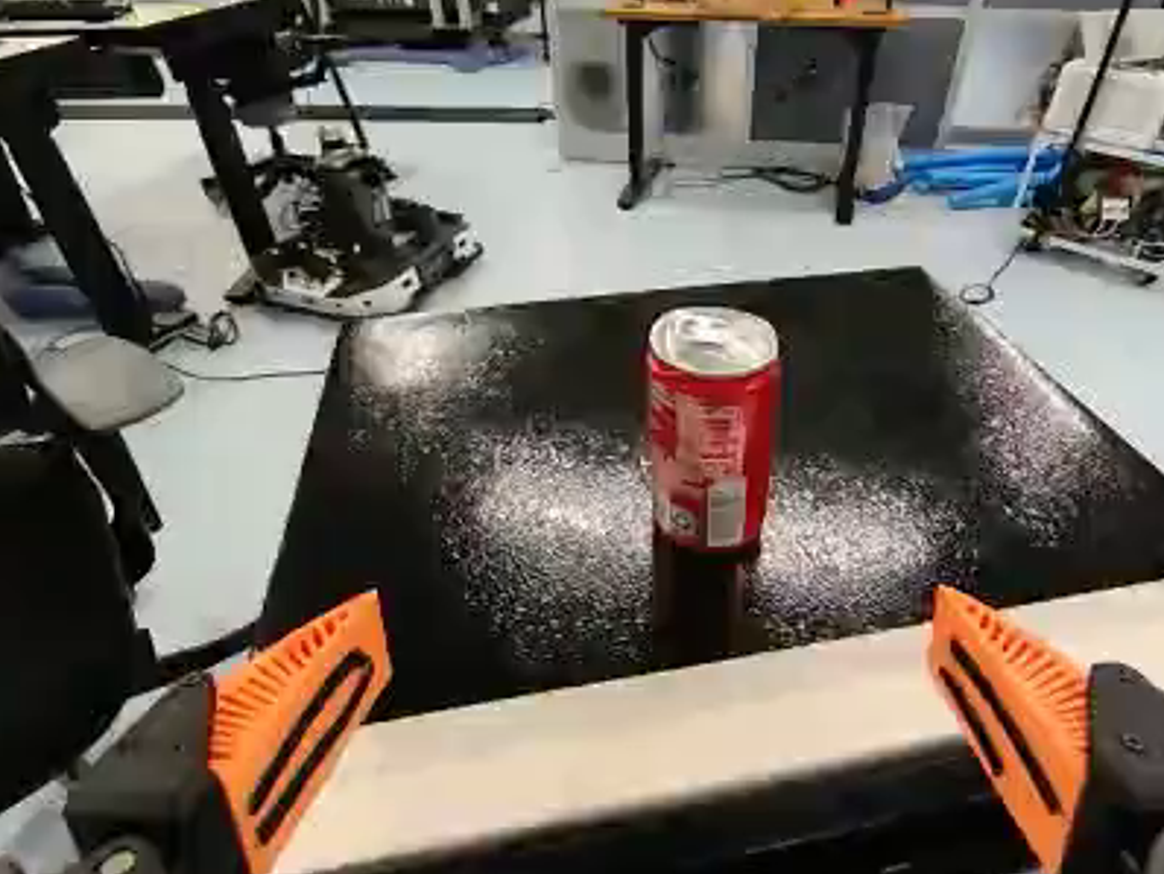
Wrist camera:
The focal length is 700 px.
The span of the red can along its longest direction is 11.3 cm.
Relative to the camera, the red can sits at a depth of 29.0 cm.
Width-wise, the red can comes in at 5.4 cm.
